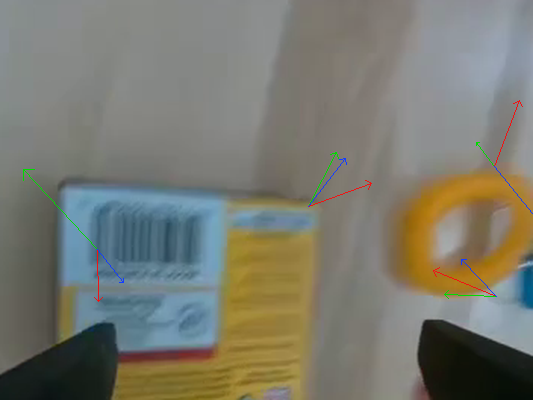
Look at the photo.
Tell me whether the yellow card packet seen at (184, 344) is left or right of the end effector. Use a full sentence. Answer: For alignment with the yellow card packet seen at (184, 344), the direction of travel is left.
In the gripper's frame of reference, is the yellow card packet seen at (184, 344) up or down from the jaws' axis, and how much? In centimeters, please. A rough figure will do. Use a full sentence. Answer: In the gripper frame, the vertical correction needed to align with the yellow card packet seen at (184, 344) is 1 cm down.
